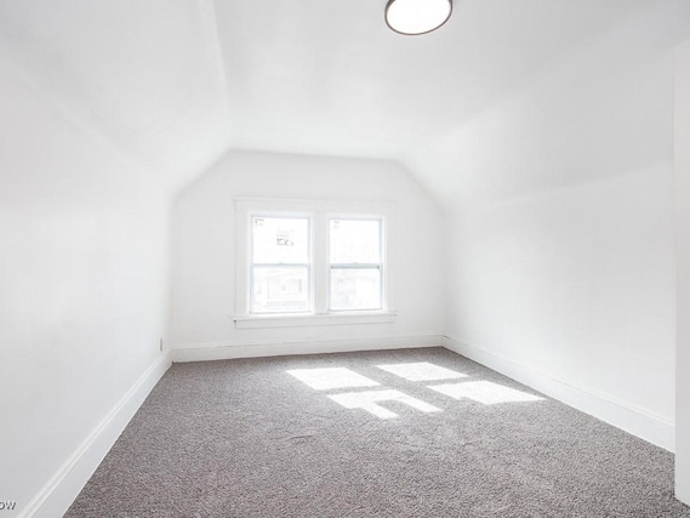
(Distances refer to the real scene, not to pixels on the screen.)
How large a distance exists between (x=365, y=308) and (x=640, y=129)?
3.30m

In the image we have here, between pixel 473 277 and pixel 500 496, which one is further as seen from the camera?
pixel 473 277

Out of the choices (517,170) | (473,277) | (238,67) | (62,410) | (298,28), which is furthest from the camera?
(473,277)

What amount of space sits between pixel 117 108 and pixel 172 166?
1329mm

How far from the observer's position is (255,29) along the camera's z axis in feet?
6.77

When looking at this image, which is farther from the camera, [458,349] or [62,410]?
[458,349]

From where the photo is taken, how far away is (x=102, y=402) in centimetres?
219

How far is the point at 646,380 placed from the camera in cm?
246

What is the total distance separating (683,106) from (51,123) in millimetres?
2816

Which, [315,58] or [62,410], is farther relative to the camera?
[315,58]

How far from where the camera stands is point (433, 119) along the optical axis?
3368mm

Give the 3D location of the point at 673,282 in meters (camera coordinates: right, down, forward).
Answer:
(1.95, 0.14, 2.31)

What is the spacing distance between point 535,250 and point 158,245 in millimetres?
3413

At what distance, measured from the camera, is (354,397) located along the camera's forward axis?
3.15 meters

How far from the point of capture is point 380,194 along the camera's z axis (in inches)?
189

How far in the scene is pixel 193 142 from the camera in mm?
3163

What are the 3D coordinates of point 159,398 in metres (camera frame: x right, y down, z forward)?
(-1.51, 1.13, 3.05)

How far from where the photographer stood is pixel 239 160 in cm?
435

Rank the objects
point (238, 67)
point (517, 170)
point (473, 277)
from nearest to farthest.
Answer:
point (238, 67)
point (517, 170)
point (473, 277)

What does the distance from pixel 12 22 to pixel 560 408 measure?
374 centimetres

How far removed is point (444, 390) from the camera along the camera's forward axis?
3.34 m

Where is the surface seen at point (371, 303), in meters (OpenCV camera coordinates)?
(0.34, 0.58, 4.92)

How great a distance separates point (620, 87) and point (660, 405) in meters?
1.91
